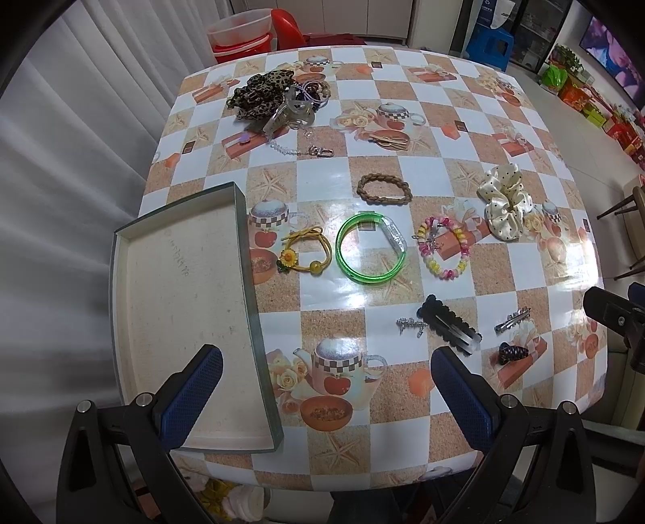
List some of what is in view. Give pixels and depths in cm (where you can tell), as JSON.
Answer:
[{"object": "tray", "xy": [177, 322], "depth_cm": 26.0}, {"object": "green bangle", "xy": [365, 250]}]

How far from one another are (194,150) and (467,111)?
0.469 m

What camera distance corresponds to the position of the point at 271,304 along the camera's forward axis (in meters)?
0.264

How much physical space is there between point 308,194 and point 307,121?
0.132 metres

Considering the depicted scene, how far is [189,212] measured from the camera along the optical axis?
28.3cm

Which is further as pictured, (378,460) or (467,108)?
(467,108)

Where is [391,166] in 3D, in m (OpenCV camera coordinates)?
(0.086, -0.141, 0.292)

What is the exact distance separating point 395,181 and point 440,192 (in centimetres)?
6.2

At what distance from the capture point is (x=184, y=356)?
251mm

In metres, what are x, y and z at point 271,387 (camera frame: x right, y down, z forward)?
(-0.056, 0.117, 0.238)

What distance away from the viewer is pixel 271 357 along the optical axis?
0.824 feet

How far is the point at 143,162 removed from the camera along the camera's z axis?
21.15 inches

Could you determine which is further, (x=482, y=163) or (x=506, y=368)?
(x=482, y=163)

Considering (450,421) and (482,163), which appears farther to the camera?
(482,163)

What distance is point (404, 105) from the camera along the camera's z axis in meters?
0.317

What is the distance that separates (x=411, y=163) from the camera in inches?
11.48

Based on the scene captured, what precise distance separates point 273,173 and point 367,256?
0.528 ft

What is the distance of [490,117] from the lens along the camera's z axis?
31.0 cm
